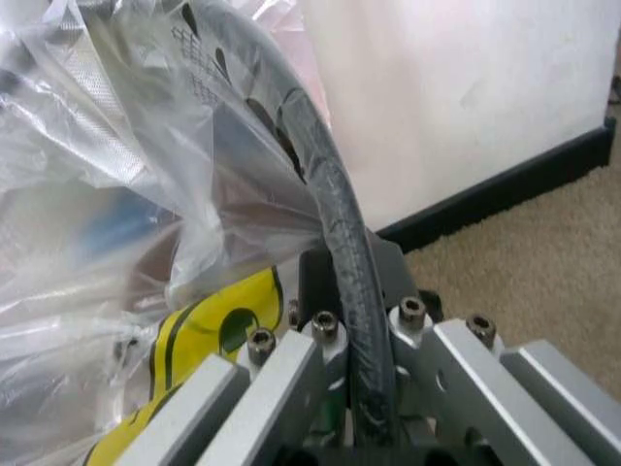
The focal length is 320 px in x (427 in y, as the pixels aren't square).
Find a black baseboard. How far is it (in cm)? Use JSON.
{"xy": [572, 159], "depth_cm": 43.1}
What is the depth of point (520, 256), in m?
0.413
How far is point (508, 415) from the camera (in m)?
0.059
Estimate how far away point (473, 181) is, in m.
0.440
